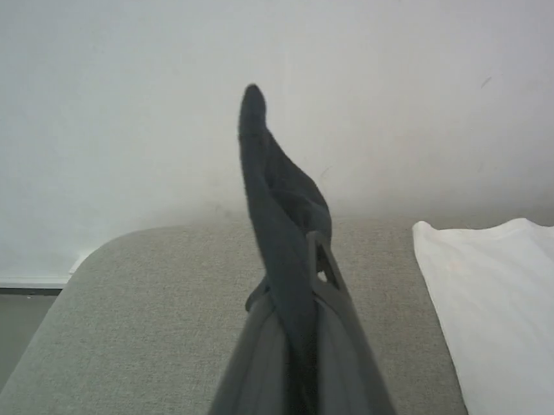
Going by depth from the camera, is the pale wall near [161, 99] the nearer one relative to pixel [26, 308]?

Yes.

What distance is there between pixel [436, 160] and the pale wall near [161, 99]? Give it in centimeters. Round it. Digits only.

38

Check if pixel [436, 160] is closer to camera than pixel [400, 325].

No.

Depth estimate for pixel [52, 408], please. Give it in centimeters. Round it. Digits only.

29

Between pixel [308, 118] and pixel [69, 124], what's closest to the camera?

pixel [308, 118]

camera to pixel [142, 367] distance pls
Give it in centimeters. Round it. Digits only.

30

